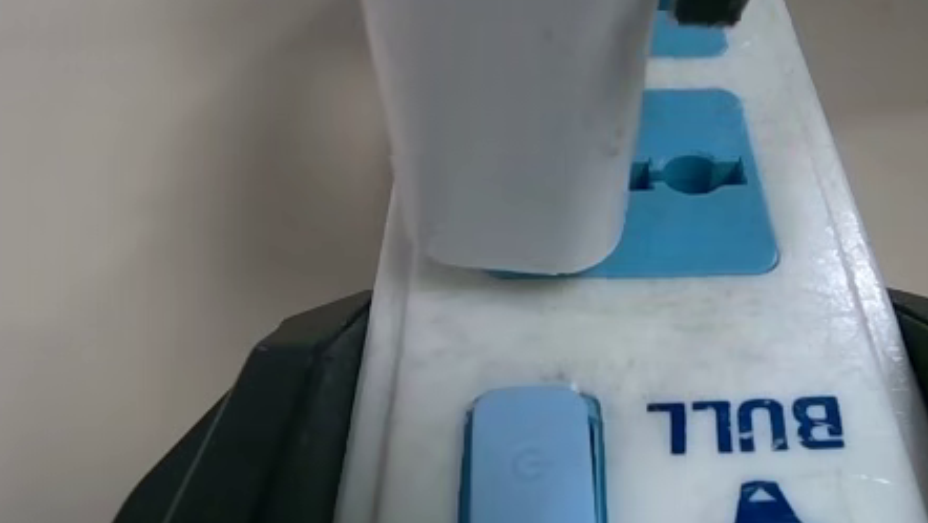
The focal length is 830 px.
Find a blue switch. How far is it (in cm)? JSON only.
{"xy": [532, 461], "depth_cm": 7.3}
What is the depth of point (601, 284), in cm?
9.0
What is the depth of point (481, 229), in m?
0.08
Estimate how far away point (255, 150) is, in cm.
15.6
